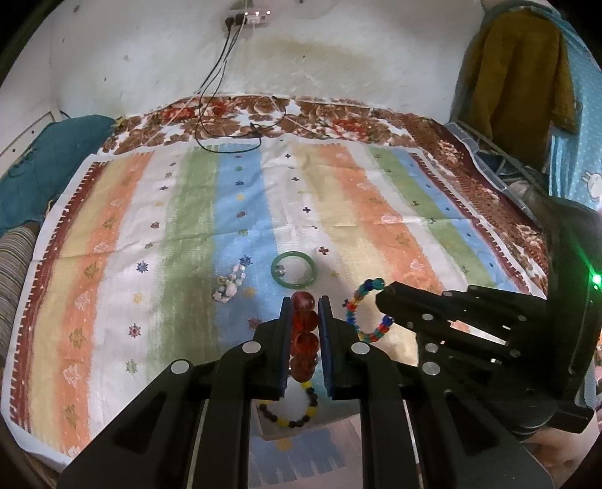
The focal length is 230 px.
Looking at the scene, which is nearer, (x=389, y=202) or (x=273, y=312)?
(x=273, y=312)

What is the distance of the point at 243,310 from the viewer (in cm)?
32.6

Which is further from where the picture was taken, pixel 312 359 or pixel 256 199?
pixel 256 199

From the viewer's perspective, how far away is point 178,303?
1.005 feet

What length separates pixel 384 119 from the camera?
90.5 centimetres

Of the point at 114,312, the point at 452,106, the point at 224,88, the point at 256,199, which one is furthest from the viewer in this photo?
the point at 452,106

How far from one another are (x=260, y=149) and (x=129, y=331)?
581 millimetres

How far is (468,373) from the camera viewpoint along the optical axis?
7.6cm

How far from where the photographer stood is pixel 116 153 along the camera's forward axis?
550 millimetres

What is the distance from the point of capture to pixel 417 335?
0.383ft

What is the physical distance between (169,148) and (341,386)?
2.536 ft

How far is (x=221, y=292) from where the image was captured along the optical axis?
0.338 meters

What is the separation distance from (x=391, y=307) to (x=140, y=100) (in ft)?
3.677

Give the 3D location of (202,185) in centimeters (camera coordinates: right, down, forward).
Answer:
(-24.2, -14.8, 49.6)

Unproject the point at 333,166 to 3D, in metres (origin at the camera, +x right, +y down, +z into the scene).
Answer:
(0.083, -0.237, 0.637)

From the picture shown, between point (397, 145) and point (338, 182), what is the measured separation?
0.470 m

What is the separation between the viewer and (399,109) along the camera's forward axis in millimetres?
970

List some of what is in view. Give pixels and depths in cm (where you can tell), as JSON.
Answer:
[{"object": "red bead bracelet", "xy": [304, 339]}, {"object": "box", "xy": [271, 429], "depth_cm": 21.5}]
